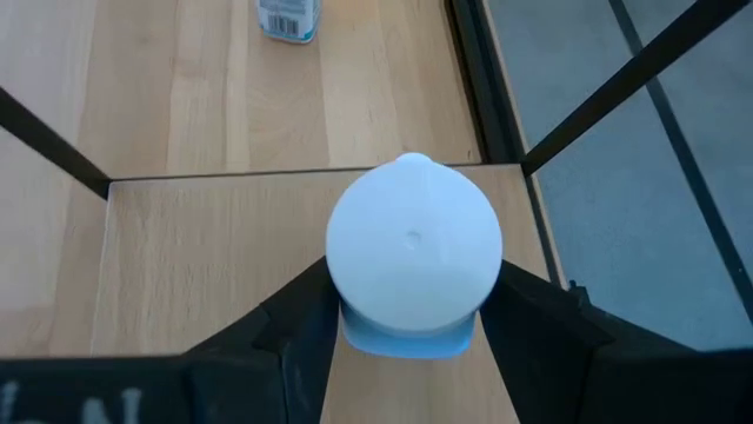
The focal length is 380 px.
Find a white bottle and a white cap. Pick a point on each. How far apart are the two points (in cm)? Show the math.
White bottle: at (291, 31), depth ≈ 25.1 cm
White cap: at (414, 233), depth ≈ 8.4 cm
Difference in the image plane ≈ 14.0 cm
Depth difference = 25.1 − 8.4 = 16.7 cm
Distance = √(difference in the image plane² + depth difference²) = √(14.0² + 16.7²) = 21.8 cm
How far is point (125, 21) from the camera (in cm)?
24.6
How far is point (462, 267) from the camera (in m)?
0.083
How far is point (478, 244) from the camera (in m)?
0.085
